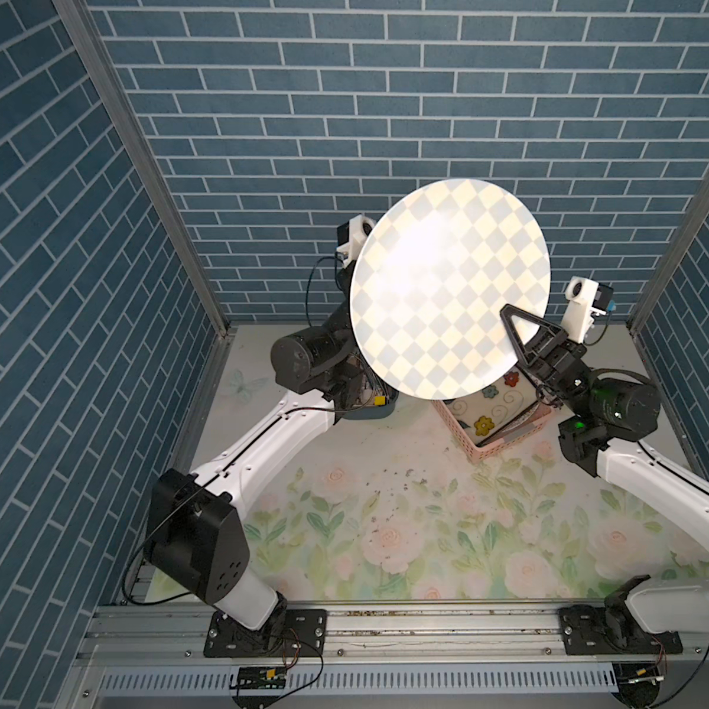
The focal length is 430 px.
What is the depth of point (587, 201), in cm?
98.1
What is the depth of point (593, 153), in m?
0.90
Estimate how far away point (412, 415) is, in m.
1.03
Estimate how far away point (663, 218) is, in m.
1.02
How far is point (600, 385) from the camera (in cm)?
55.5
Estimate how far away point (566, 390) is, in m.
0.57
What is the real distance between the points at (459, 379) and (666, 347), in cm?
84.9
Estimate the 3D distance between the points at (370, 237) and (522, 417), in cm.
64.8
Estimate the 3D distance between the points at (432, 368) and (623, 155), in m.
0.71
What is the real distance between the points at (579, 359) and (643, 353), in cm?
84.3
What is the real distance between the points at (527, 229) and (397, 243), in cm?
16.3
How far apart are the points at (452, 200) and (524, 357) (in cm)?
20.8
